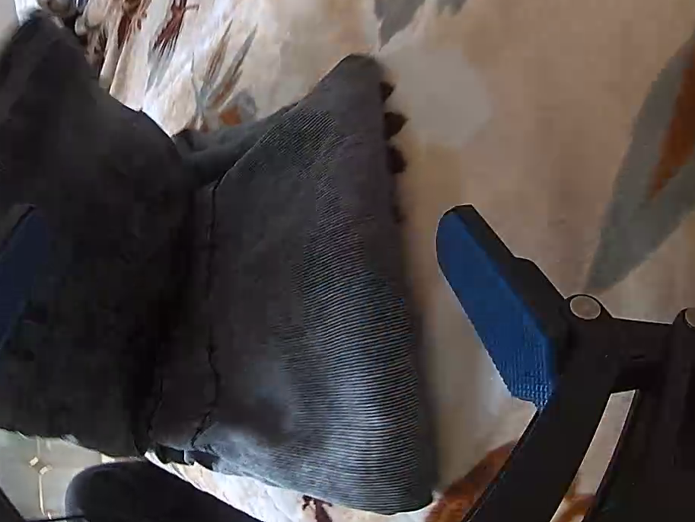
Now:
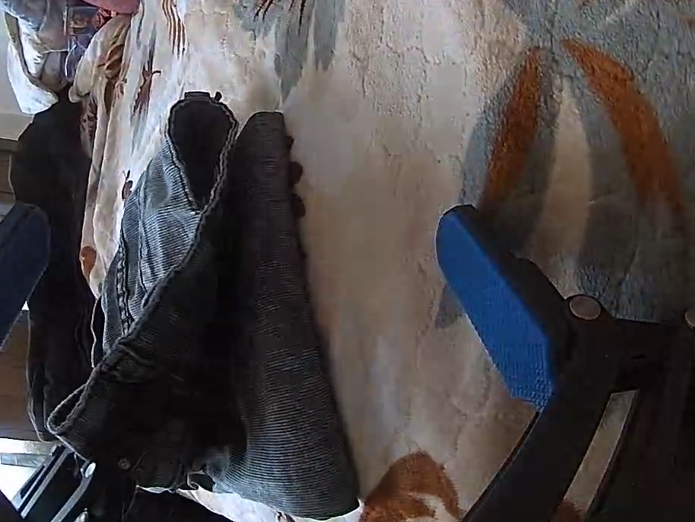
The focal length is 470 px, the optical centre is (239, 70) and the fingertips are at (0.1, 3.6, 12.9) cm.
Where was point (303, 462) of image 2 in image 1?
[376, 452]
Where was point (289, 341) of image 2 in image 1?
[365, 316]
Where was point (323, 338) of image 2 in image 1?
[418, 312]
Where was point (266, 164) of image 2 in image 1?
[351, 114]
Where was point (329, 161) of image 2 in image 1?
[449, 112]
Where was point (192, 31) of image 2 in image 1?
out of view
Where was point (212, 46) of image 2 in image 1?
out of view
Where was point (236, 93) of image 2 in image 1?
[316, 32]
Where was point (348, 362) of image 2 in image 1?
[450, 339]
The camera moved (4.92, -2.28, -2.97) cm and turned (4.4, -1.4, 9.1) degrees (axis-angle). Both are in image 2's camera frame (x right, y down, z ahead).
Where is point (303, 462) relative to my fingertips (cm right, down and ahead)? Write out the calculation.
Same point in image 1: (376, 452)
Lens distortion: too large to triangulate
Estimated depth ≈ 13.0 cm
Right of the camera ≈ 2.4 cm
Down from the camera ≈ 14.8 cm
Offset = (right, down, depth) − fingertips = (2.4, 14.8, 13.0) − (0.1, 3.6, 12.9) = (2.3, 11.2, 0.1) cm
Would the fingertips close on that exact spot? no
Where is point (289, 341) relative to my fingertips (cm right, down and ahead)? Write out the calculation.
Same point in image 1: (365, 316)
Lens distortion: too large to triangulate
Estimated depth ≈ 16.8 cm
Right of the camera ≈ 2.1 cm
Down from the camera ≈ 11.0 cm
Offset = (right, down, depth) − fingertips = (2.1, 11.0, 16.8) − (0.1, 3.6, 12.9) = (2.0, 7.4, 3.9) cm
Would the fingertips close on that exact spot? no
